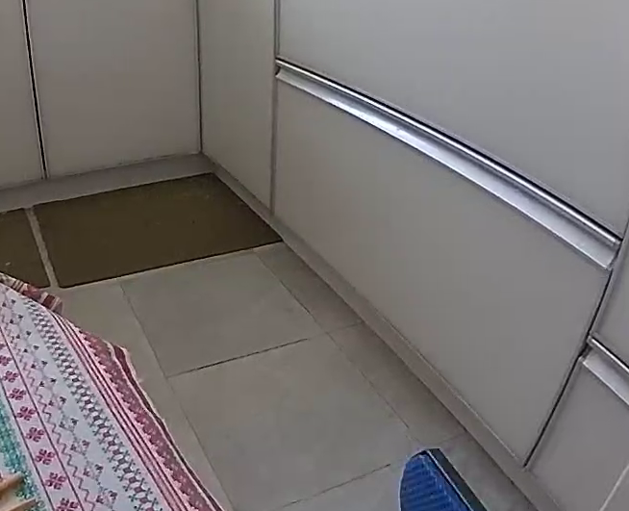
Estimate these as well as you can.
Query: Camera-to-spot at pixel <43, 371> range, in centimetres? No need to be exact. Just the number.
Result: 51
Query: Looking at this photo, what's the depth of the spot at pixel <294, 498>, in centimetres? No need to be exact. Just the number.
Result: 73
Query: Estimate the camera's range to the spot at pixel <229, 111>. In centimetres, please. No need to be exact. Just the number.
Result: 129
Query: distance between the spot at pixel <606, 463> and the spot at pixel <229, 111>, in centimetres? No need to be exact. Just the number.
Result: 103
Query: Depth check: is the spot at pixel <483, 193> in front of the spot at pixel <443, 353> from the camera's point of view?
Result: Yes
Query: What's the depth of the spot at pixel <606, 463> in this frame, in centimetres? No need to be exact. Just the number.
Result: 58
